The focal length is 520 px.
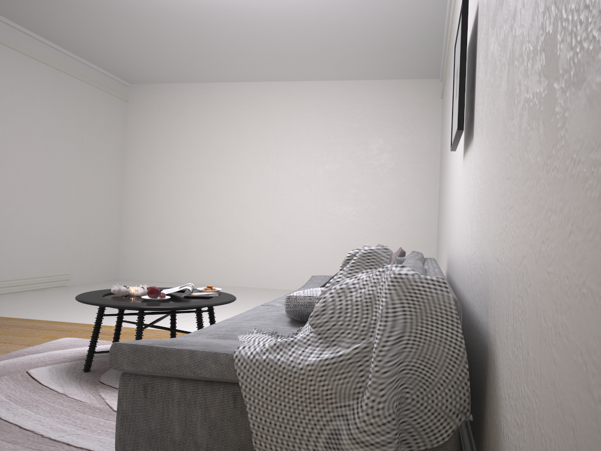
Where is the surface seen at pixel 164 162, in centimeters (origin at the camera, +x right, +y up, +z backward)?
(-255, 103, -842)

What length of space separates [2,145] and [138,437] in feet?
18.6

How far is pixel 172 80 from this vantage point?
27.1 feet

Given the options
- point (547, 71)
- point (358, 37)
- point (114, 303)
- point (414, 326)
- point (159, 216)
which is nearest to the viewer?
point (547, 71)

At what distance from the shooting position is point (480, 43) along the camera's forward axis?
2075 mm

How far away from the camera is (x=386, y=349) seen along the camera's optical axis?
1.41 meters

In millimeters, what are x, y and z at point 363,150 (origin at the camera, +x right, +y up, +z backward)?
(625, 1140, -7802)

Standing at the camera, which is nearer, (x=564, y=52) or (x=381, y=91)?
(x=564, y=52)

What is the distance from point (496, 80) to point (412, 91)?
21.0ft

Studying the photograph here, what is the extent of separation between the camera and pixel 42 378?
285 centimetres

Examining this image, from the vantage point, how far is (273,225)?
26.4 ft

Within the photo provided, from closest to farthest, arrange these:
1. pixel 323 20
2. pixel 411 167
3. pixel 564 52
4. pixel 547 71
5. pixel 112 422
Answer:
pixel 564 52 < pixel 547 71 < pixel 112 422 < pixel 323 20 < pixel 411 167

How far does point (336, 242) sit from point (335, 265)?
346 mm

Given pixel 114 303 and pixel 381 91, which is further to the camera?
pixel 381 91

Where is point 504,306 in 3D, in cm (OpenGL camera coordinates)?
(44, -19, -124)

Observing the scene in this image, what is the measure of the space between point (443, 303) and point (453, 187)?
2.38m

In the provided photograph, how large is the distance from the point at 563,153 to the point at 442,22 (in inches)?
212

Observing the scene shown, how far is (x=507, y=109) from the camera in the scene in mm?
1312

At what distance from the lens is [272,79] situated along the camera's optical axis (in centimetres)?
799

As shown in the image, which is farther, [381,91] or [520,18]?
[381,91]

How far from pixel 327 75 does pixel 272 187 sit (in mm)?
1878

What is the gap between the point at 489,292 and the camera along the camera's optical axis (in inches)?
60.1

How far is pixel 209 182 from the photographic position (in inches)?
325
